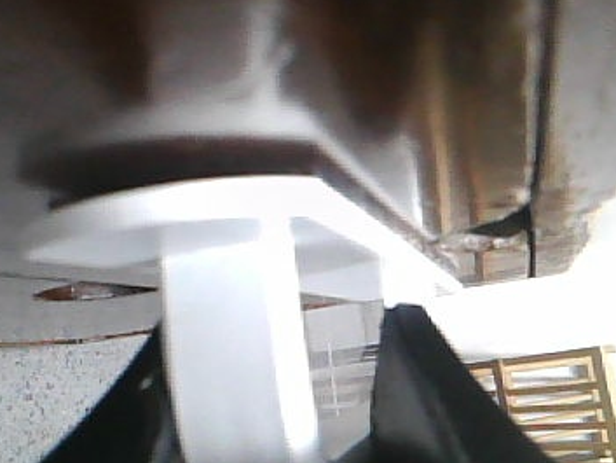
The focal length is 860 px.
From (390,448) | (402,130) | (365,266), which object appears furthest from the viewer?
(365,266)

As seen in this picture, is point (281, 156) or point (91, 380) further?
point (91, 380)

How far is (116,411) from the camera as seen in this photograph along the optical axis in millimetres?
87

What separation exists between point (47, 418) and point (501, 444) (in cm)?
31.2

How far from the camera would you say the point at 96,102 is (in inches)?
2.40

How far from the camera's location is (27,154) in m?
0.071

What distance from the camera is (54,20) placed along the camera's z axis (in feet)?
0.157

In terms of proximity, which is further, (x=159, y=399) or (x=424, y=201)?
(x=424, y=201)

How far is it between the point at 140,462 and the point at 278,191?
0.027m

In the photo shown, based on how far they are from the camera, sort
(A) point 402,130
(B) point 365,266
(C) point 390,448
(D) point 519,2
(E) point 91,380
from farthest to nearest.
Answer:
(E) point 91,380
(B) point 365,266
(C) point 390,448
(A) point 402,130
(D) point 519,2

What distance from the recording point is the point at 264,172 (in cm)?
8.6

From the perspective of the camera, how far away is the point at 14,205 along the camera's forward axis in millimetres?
86

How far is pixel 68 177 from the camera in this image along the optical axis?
7.9 cm

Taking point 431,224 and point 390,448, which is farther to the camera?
point 431,224

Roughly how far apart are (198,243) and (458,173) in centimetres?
3.4

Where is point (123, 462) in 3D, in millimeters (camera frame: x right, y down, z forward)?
(-16, 20, 79)

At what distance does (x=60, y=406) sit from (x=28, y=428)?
2.6 centimetres

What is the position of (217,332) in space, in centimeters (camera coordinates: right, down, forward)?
(-0.9, 1.0, 9.0)

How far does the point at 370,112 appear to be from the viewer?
73 millimetres

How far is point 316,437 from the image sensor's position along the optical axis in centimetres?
9.1

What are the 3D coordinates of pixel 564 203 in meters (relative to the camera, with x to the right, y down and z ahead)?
(0.042, -0.005, 0.142)

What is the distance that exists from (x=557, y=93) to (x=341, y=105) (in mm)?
21
